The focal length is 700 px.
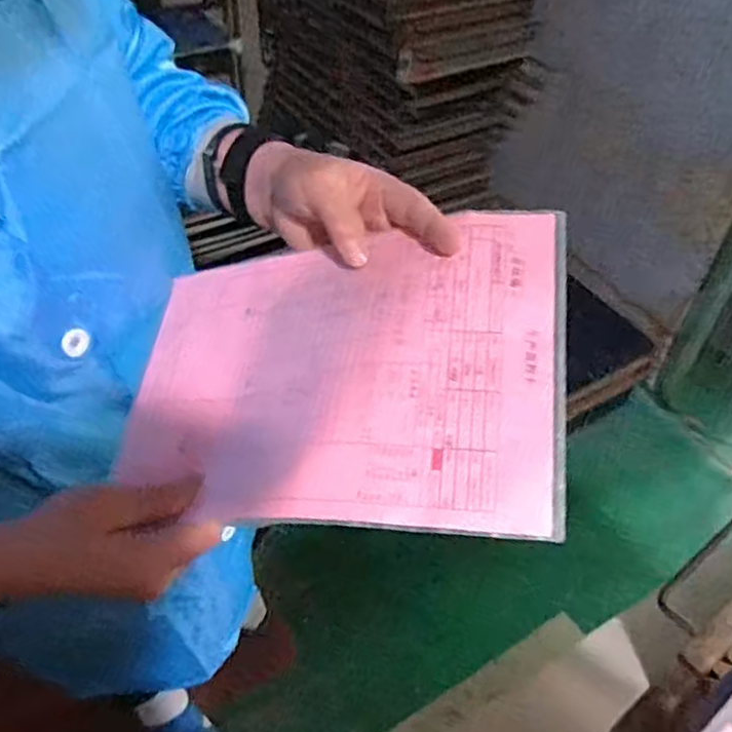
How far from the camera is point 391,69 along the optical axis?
5.470 ft

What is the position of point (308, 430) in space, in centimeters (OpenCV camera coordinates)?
(-3.4, 3.9, 41.5)

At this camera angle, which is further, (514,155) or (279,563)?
(514,155)

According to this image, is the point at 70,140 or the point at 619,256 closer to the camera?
the point at 70,140

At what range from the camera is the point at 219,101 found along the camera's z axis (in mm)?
597

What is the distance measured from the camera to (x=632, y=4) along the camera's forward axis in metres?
1.575

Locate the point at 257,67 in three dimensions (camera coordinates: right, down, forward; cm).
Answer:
(-32.4, -88.8, 216.5)

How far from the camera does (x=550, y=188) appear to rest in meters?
1.939

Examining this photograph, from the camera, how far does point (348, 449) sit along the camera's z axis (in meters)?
0.395

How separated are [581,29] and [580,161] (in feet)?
1.009

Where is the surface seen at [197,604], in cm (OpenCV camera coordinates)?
(-17.9, 25.4, 72.8)

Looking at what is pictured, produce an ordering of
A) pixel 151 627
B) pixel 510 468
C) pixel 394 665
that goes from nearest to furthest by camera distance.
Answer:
pixel 510 468 < pixel 151 627 < pixel 394 665

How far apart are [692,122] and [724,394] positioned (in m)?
0.619

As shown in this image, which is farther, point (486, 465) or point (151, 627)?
point (151, 627)

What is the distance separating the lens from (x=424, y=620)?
1.350 m

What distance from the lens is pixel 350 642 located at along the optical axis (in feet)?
4.245

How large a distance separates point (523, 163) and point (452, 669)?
4.427 ft

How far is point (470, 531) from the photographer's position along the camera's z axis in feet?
1.206

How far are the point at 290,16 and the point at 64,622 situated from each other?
5.798 feet

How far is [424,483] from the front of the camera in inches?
14.97

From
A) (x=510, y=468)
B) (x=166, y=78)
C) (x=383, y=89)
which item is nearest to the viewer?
(x=510, y=468)

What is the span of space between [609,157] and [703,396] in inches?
25.28

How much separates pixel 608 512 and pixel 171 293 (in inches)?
60.89
